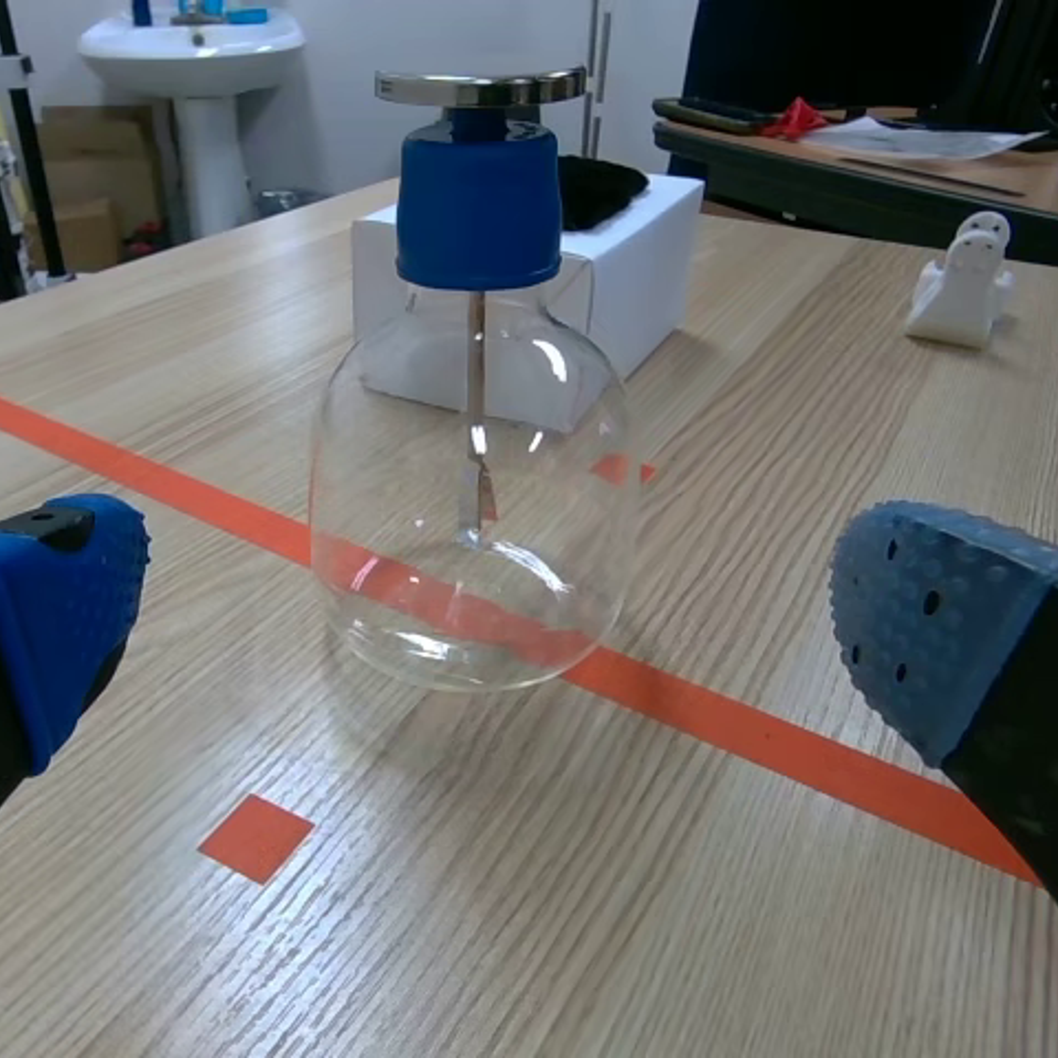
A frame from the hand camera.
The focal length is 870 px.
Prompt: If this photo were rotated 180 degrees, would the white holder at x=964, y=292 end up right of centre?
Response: No

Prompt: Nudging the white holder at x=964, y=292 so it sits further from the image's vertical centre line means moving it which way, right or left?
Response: Right

